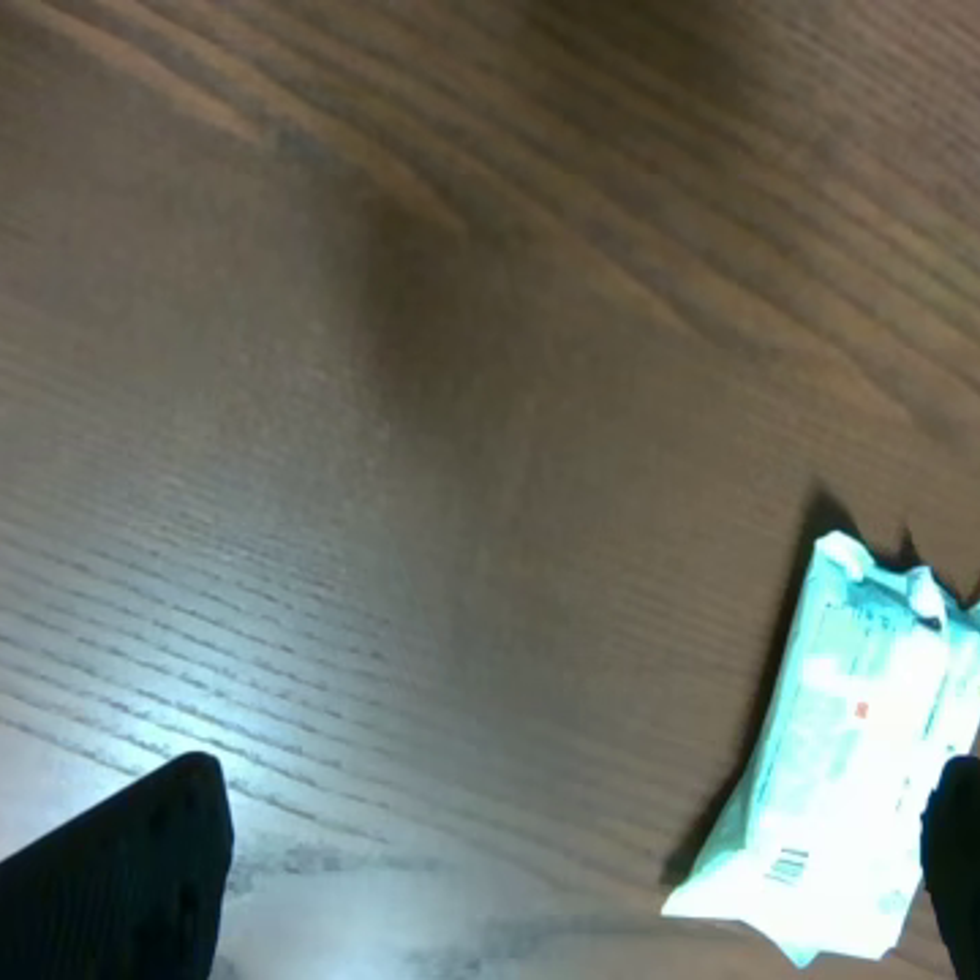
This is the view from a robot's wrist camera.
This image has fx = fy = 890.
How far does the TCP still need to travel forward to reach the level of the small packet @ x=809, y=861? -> 12.6 centimeters
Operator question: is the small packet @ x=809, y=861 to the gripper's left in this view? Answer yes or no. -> no
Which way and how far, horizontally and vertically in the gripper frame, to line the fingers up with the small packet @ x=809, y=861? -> right: 7.5 centimeters; down: 15.3 centimeters
